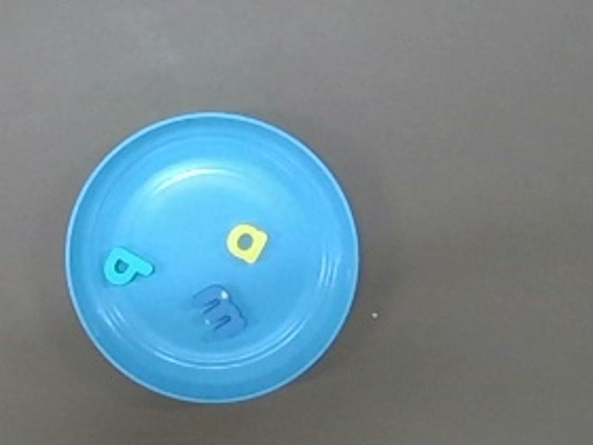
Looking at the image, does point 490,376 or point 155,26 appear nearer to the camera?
point 155,26

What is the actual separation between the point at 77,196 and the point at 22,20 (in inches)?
5.15

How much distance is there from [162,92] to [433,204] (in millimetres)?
205

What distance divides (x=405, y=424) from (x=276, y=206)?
7.07 inches

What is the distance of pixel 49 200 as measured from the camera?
56.5 centimetres

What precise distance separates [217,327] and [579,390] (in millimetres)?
257

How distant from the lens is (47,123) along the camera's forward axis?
560mm

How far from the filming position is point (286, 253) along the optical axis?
58.2cm

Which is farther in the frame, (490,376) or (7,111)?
(490,376)

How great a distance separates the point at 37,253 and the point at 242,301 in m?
0.15

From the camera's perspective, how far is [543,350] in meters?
0.61

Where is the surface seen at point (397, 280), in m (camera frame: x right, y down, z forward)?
(0.068, 0.040, 0.599)

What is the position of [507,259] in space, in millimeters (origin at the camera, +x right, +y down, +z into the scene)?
(143, 24, 606)

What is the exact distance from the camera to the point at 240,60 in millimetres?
571

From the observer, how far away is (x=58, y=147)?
56.2 centimetres

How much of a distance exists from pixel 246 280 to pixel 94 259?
0.11 m

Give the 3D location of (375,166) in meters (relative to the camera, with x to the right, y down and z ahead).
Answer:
(0.053, -0.040, 0.590)

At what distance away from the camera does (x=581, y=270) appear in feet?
2.01

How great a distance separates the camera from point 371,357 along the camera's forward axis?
0.60 m

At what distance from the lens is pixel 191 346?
0.58 meters
